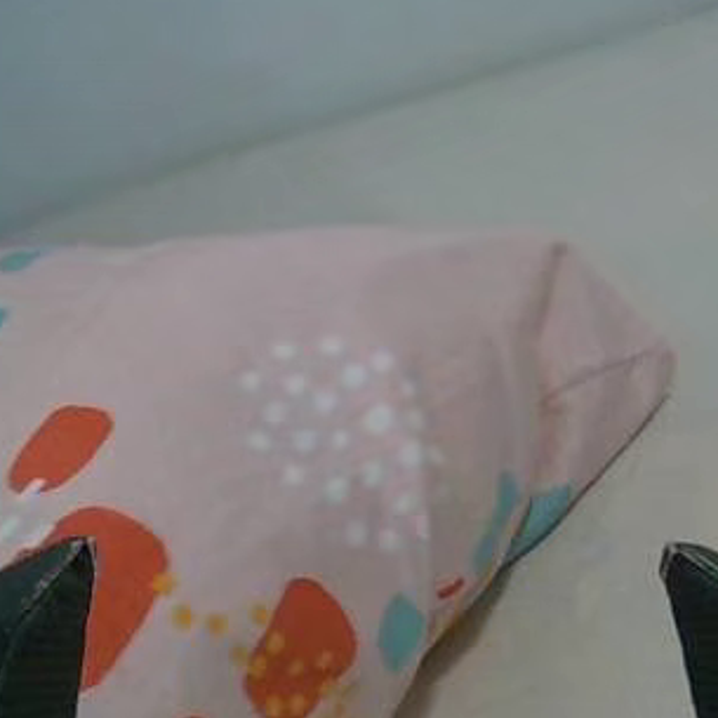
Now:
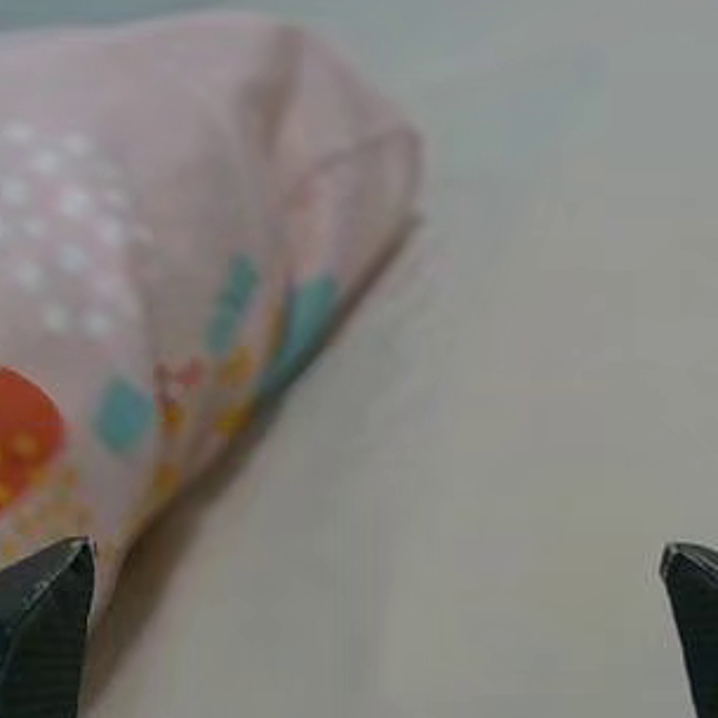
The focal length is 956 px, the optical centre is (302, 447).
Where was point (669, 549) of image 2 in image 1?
on the gripper
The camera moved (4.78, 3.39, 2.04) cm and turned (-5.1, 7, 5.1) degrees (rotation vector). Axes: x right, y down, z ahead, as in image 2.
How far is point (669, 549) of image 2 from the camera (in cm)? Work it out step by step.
Same point in image 1: it moves with the camera, so can't triangulate
Depth by eye ≈ 11.7 cm
